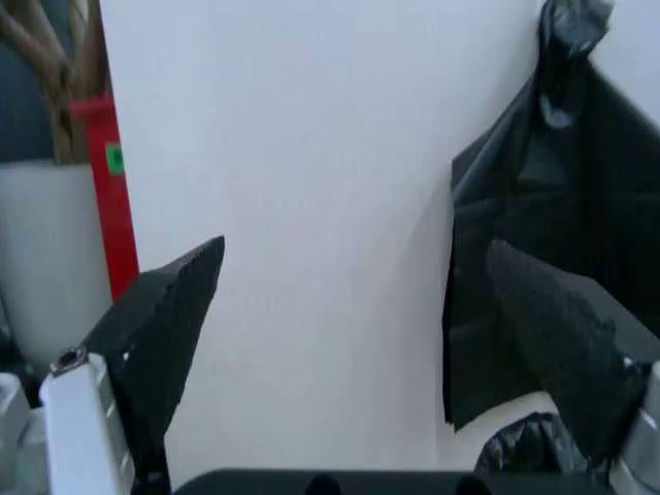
Prompt: What's the as-the-crow-flies distance from the spot at (572, 54) to the spot at (167, 32)?
a. 218.2 cm
b. 105.3 cm
c. 452.2 cm
d. 50.8 cm
Response: d. 50.8 cm

Prompt: I'd like the distance from the camera to the spot at (366, 20).
a. 89.8 cm
b. 20.3 cm
c. 42.7 cm
d. 9.7 cm
Response: c. 42.7 cm

Prompt: What's the camera depth reading for the spot at (167, 32)?
a. 44.9 cm
b. 24.1 cm
Response: a. 44.9 cm

